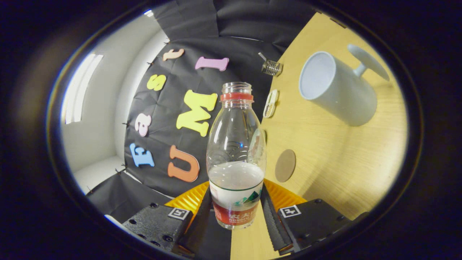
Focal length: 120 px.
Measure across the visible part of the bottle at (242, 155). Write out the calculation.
Physical size ≈ 5.4 cm
Edge pixels: (206, 155), (265, 155)
Size in the image = 265 - 206 = 59 px
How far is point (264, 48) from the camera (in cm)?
75.8
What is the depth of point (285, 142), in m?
0.374
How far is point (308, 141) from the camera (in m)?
0.250
